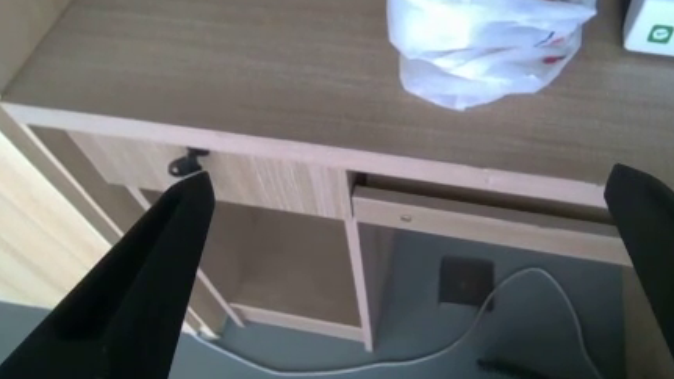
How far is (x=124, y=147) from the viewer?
512mm

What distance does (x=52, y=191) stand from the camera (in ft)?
1.889

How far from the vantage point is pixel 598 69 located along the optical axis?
44.1 centimetres

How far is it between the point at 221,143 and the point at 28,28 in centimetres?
22.8

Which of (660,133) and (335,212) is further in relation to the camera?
(335,212)

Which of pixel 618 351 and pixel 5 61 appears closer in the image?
pixel 5 61

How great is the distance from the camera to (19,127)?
50.5cm

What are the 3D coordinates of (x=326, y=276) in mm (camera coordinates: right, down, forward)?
(-18, 167, 976)

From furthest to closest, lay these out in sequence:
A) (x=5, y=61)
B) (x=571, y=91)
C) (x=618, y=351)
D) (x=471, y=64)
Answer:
(x=618, y=351) → (x=5, y=61) → (x=571, y=91) → (x=471, y=64)

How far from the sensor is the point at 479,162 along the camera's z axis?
393mm

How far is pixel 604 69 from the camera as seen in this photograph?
1.445 feet

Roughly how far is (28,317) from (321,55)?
3.531ft

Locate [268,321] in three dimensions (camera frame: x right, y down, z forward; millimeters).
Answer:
(-137, 270, 1037)

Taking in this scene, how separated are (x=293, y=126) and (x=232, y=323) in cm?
73.7

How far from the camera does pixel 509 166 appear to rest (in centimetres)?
39.0

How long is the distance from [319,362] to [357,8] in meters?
0.718

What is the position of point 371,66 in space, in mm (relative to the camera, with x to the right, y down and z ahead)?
(32, -108, 458)

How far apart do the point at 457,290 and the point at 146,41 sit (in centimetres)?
77.4

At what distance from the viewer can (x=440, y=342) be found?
0.993 m

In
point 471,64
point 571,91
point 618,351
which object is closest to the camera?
point 471,64

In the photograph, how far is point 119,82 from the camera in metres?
0.472

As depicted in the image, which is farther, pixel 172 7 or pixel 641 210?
pixel 172 7

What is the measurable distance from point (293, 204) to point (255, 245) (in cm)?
50.5
